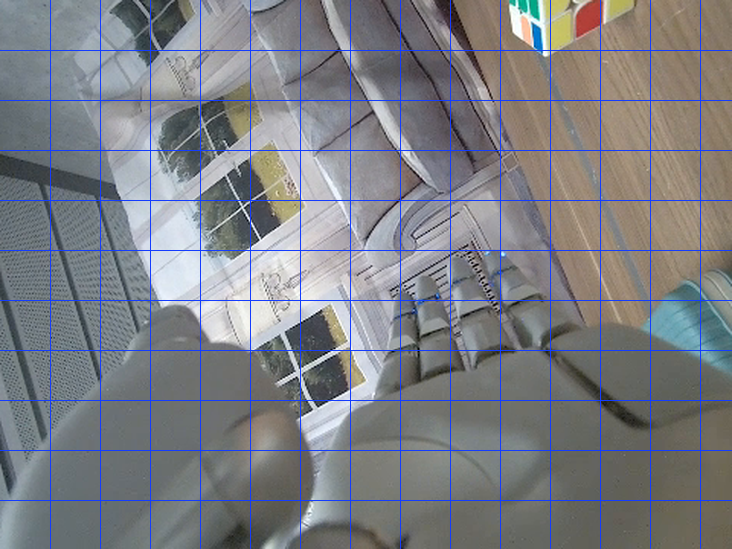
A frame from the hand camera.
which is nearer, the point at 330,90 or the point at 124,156 the point at 330,90
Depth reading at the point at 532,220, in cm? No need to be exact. 61 cm
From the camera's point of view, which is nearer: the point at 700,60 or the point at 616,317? the point at 700,60
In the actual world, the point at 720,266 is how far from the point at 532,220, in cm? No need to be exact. 41 cm
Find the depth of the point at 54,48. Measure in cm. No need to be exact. 110 cm
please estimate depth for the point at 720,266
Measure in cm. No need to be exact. 21 cm
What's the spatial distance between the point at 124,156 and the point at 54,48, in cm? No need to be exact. 53 cm
